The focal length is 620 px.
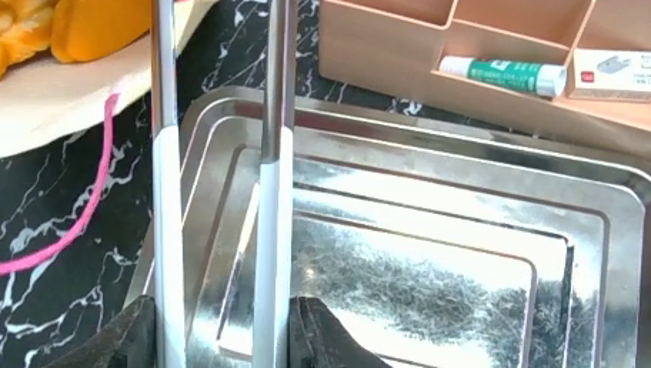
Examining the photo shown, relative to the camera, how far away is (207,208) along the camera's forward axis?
1.439 ft

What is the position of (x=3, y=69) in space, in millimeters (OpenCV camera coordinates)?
(-204, -73, 379)

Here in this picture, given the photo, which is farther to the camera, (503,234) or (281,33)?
(503,234)

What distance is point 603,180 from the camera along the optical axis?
0.454 m

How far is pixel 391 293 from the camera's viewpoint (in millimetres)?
418

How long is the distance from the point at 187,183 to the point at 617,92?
29.9 centimetres

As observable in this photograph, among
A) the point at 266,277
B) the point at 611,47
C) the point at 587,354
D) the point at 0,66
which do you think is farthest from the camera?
the point at 611,47

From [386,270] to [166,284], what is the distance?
0.303 metres

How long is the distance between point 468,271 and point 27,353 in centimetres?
30.5

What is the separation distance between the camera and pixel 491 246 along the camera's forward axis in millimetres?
433

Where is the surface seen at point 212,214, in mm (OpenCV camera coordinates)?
(-82, 22, 437)

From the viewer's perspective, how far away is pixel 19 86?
37.4 cm

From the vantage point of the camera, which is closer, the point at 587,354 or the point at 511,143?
the point at 587,354

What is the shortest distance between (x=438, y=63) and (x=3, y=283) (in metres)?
0.346

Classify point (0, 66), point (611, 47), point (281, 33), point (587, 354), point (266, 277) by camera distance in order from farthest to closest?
point (611, 47), point (587, 354), point (0, 66), point (281, 33), point (266, 277)

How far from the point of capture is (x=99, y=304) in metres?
0.410

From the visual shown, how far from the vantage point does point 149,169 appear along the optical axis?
1.483ft

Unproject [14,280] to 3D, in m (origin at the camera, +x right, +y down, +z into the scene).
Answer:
(-0.221, 0.068, 0.415)

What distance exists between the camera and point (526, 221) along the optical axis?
44.1 cm

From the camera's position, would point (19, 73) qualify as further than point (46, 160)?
No

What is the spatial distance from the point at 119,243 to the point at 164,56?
0.308m

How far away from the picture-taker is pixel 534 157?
45.5 centimetres

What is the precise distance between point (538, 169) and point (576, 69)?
7.0cm
